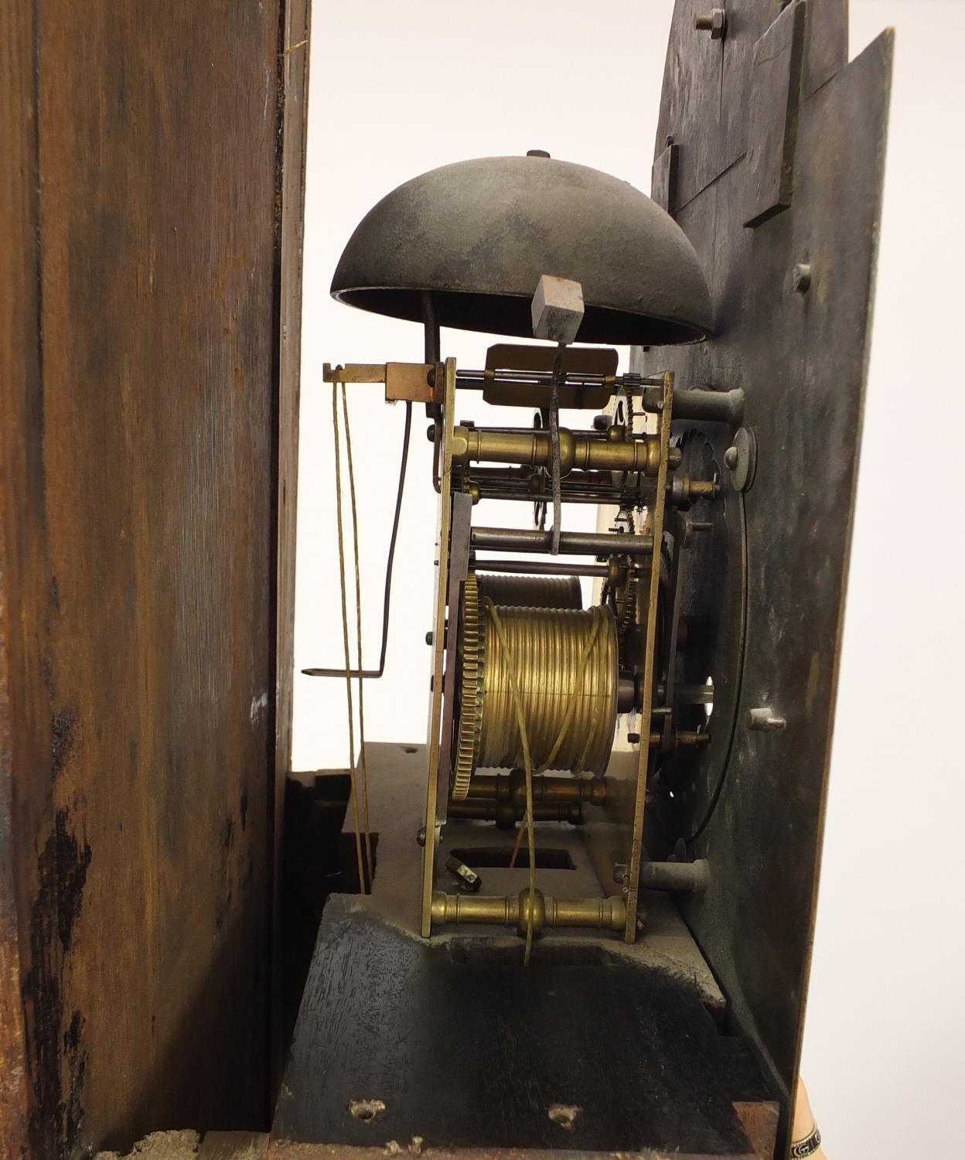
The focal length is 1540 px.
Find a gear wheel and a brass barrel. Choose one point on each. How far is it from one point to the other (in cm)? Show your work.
Gear wheel: pixel (468, 690), depth ≈ 45.6 cm
Brass barrel: pixel (540, 684), depth ≈ 45.7 cm
Offset in the image plane ≈ 2.1 cm
Depth offset = 45.7 - 45.6 = 0.1 cm
Distance = √(offset in the image plane² + depth offset²) = √(2.1² + 0.1²) = 2.1 cm
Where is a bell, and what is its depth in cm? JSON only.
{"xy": [523, 243], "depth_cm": 41.7}
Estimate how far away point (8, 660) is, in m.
0.316
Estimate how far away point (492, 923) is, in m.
0.457
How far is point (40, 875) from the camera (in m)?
0.333
